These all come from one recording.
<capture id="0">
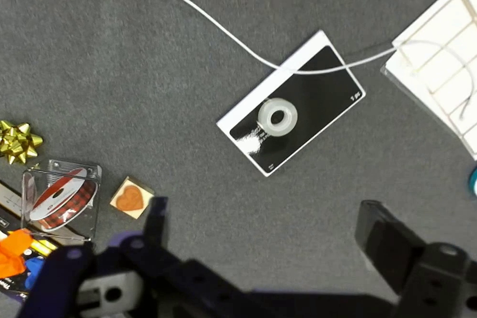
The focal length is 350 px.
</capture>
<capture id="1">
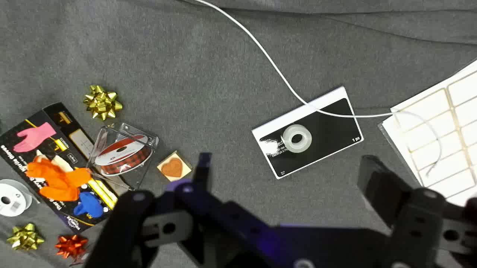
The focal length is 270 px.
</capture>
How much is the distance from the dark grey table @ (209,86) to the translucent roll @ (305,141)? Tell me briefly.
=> approx 21.7 centimetres
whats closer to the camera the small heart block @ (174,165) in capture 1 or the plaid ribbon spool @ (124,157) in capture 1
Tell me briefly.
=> It's the plaid ribbon spool.
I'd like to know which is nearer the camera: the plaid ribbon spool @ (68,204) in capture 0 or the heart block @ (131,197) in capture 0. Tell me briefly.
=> The plaid ribbon spool, by the look of it.
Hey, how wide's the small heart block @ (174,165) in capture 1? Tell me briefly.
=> My estimate is 5.3 centimetres.
